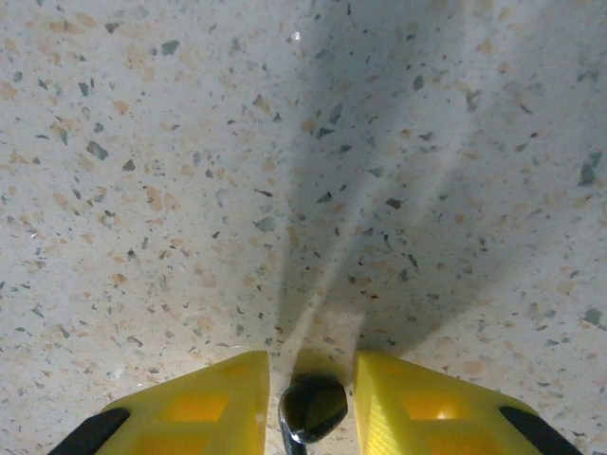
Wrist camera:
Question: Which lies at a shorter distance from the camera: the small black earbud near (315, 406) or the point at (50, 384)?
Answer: The small black earbud near (315, 406).

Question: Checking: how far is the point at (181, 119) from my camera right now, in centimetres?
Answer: 7.5 cm.

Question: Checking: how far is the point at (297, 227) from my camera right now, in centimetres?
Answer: 8.0 cm.

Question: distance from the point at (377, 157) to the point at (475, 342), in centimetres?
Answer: 4.9 cm.

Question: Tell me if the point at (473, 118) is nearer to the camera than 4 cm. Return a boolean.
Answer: False

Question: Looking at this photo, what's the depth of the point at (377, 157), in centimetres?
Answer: 7.2 cm.

